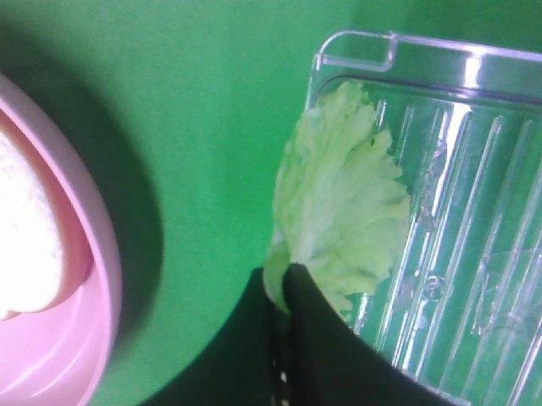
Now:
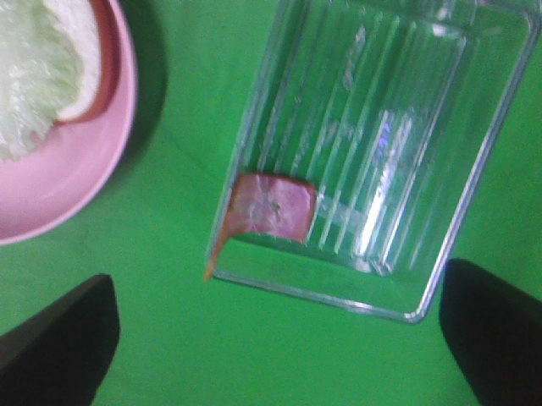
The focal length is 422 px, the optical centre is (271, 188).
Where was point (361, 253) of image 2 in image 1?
out of view
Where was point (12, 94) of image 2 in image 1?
out of view
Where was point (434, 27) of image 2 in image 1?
out of view
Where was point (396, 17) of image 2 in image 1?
[502, 121]
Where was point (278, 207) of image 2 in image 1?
hidden
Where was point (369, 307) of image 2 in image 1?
out of view
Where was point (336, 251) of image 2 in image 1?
out of view
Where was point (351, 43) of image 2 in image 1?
[430, 165]
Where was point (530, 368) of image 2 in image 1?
on the gripper
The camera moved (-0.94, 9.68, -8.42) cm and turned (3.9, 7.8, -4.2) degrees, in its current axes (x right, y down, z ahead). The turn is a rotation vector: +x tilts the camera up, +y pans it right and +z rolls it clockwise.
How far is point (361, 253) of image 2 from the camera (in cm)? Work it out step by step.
Match in image 1: out of view, so can't triangulate
Depth: about 29.4 cm
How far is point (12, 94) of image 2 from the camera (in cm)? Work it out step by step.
Match in image 1: out of view, so can't triangulate
Depth: about 24.0 cm
